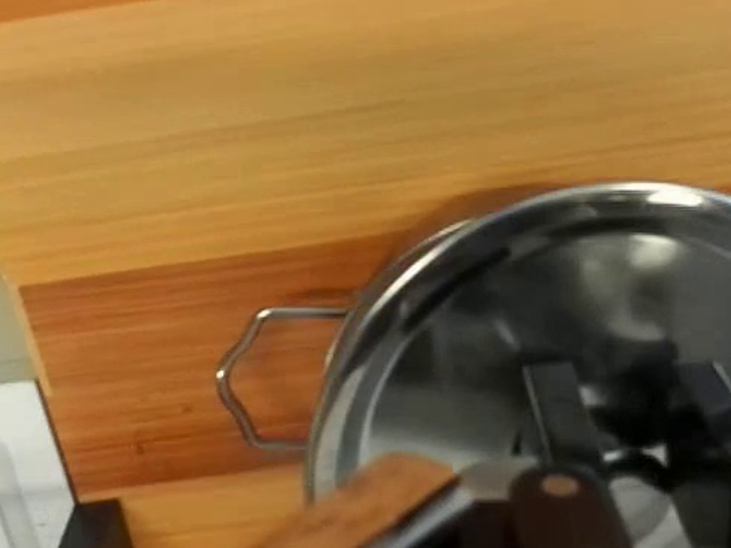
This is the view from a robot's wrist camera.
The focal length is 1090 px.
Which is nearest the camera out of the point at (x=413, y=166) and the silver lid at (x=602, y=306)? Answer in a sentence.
Comparing the point at (x=413, y=166) with the silver lid at (x=602, y=306), the nearer to the camera is the silver lid at (x=602, y=306).
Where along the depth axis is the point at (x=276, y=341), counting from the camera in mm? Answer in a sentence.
Measured from the camera, the point at (x=276, y=341) is 269 millimeters away.
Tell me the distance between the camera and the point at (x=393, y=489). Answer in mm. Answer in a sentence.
The distance from the camera to the point at (x=393, y=489) is 122 millimeters.
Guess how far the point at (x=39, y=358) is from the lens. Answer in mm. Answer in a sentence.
The point at (x=39, y=358) is at a depth of 273 millimeters.
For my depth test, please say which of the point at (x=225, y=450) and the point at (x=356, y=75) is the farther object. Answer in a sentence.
Of the pair the point at (x=225, y=450) and the point at (x=356, y=75), the one farther out is the point at (x=225, y=450).
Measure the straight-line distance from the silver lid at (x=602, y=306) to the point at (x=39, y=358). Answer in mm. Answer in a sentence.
The distance separating the silver lid at (x=602, y=306) and the point at (x=39, y=358) is roughly 146 millimeters.
